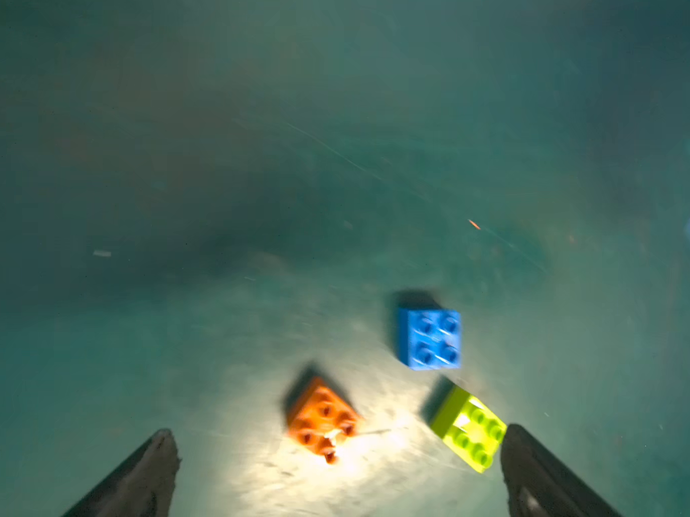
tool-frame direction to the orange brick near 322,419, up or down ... Down.
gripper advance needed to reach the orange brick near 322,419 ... 2 in.
